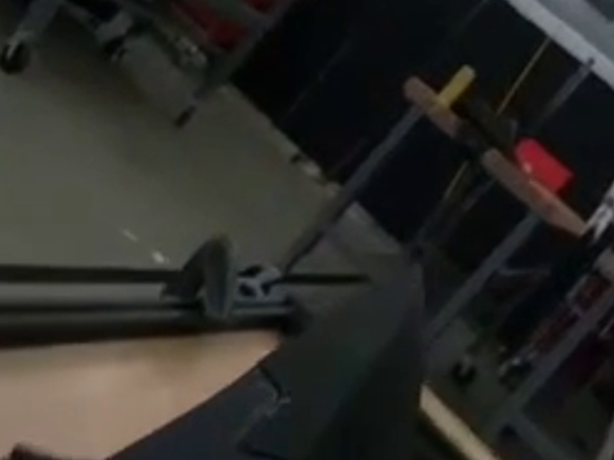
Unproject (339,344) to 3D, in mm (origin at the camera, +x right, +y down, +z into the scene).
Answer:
(3, 11, 80)

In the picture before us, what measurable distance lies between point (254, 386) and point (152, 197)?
3248 mm

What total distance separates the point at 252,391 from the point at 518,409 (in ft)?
10.167

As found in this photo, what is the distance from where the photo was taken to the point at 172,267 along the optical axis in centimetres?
289.0

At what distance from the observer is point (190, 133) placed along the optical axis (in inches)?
167.70

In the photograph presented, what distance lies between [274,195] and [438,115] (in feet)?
5.444

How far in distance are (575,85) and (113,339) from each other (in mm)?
4352

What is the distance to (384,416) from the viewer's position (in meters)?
0.079

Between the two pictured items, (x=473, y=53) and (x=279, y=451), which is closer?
(x=279, y=451)

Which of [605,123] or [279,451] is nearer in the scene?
[279,451]

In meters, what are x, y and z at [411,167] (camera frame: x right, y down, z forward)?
(0.555, -0.327, 4.258)

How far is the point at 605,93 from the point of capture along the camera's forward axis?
173.32 inches

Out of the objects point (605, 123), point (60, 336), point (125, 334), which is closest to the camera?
point (60, 336)

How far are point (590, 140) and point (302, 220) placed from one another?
1678 mm

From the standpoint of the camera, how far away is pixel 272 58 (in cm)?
503.0

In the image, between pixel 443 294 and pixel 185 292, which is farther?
pixel 443 294

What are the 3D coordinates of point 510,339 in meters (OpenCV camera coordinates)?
(0.965, 0.525, 3.770)

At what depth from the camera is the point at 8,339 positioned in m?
0.471

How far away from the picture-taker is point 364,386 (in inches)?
2.82

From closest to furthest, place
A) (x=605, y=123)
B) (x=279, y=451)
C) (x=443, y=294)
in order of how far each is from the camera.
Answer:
(x=279, y=451)
(x=443, y=294)
(x=605, y=123)

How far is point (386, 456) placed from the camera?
8.2 cm

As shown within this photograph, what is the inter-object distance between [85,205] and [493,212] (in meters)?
1.932

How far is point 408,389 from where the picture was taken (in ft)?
0.296
